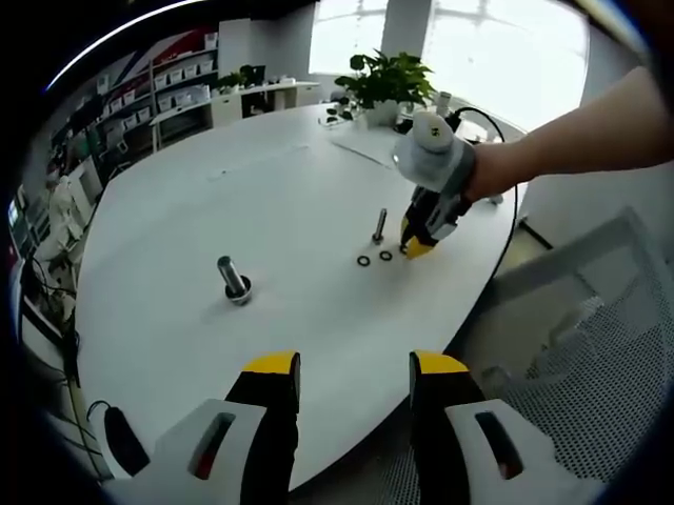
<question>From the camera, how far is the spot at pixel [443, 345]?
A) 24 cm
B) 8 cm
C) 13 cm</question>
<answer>A</answer>
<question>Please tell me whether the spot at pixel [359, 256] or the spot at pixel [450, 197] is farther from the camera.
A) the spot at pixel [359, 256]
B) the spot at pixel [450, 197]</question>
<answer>A</answer>
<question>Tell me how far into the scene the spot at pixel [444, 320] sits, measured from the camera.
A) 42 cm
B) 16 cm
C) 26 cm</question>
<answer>C</answer>
